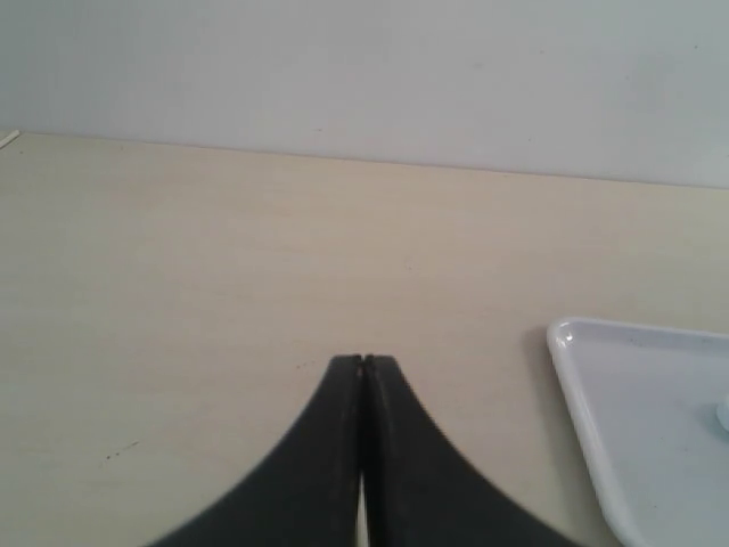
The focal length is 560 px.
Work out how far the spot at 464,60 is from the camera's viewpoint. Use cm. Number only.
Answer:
60.8
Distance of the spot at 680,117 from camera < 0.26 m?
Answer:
No.
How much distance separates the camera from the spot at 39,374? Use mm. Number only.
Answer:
351
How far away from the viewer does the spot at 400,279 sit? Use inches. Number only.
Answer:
18.5
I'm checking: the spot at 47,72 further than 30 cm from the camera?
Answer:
Yes.
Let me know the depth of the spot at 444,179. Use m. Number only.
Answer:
0.648
